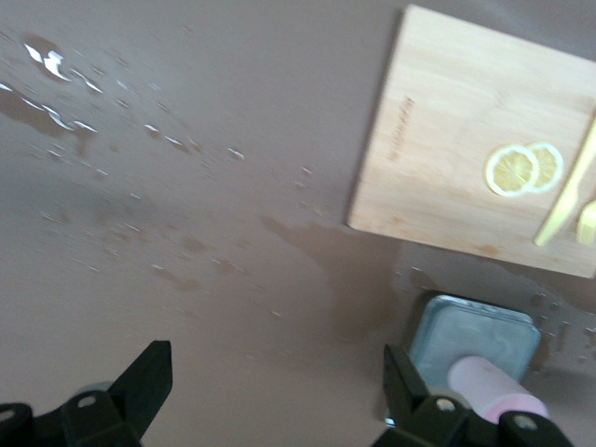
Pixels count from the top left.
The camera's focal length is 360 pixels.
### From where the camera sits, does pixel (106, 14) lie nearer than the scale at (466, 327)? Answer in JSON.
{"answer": true}

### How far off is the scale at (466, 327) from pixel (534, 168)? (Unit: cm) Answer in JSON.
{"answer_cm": 20.4}

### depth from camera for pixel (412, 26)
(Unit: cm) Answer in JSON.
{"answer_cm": 37.1}

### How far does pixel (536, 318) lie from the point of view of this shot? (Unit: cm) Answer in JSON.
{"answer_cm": 48.8}

